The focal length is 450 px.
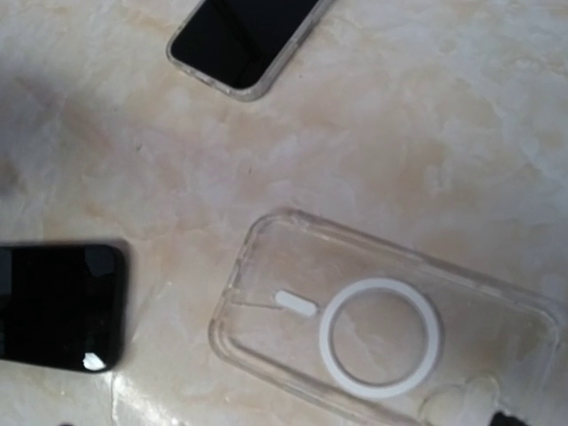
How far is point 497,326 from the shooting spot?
0.619ft

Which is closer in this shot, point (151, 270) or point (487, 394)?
point (487, 394)

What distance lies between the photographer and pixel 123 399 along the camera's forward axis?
8.90 inches

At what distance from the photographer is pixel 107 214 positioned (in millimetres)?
257

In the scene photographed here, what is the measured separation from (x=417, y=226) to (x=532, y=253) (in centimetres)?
5.5

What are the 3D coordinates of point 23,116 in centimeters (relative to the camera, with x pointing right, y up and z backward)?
(-18.6, 7.0, -30.0)

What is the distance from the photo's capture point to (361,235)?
216 mm

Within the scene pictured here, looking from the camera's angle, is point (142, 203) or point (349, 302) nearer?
point (349, 302)

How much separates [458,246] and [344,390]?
8.5cm

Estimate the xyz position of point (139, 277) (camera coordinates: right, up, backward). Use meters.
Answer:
(-0.077, -0.035, -0.241)

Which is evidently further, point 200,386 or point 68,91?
point 68,91

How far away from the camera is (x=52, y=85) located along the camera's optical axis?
299mm

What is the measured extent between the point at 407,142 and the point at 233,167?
0.302 ft

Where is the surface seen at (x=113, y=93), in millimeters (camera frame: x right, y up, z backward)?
(-109, 78, -280)

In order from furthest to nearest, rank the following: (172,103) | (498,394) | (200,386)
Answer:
(172,103), (200,386), (498,394)

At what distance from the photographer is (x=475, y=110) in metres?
0.216

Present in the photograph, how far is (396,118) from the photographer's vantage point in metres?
0.226

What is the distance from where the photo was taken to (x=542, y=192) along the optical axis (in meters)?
0.197

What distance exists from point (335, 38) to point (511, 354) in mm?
188

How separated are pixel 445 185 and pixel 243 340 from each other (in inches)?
4.87

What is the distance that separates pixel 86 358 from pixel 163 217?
89mm

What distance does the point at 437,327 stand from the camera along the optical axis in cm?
19.5

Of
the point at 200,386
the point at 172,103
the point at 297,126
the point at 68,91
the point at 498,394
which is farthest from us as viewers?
the point at 68,91
